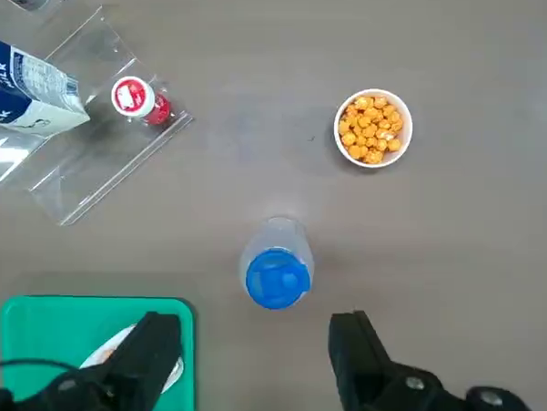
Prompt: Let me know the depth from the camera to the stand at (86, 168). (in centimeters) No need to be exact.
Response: Roughly 61 centimeters

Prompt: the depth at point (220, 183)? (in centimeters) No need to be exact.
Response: Roughly 60 centimeters

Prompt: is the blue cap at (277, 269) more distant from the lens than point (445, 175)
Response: No

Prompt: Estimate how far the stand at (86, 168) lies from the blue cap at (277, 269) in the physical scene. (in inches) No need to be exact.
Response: Roughly 17 inches

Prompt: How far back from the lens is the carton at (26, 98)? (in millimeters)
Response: Roughly 400 millimeters

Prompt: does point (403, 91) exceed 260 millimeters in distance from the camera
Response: Yes

